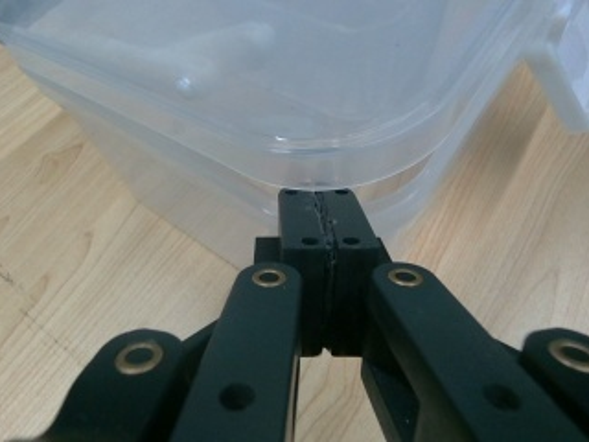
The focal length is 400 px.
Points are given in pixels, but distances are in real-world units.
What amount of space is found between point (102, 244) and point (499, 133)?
0.250m

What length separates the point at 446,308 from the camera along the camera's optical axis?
7.0 centimetres

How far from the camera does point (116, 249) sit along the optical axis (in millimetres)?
228

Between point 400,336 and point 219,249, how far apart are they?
16.3cm

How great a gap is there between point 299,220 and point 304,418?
115mm

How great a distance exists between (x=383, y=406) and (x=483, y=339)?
0.081ft

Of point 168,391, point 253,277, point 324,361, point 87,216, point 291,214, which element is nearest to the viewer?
point 168,391

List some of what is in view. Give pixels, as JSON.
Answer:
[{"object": "clear storage box", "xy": [262, 83]}]

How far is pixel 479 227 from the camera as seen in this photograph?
217mm

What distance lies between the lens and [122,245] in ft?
0.752

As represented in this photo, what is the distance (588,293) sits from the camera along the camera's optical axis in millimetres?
194

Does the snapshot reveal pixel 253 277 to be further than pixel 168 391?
Yes

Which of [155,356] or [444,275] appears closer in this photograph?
[155,356]

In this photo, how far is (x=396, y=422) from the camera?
7.0 centimetres

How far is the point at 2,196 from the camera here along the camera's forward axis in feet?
0.845

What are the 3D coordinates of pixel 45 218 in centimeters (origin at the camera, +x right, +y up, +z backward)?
(-15.7, 0.2, -24.5)

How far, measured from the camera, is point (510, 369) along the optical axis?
5.6 cm

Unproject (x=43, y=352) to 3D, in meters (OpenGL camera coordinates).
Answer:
(-0.129, -0.067, -0.199)
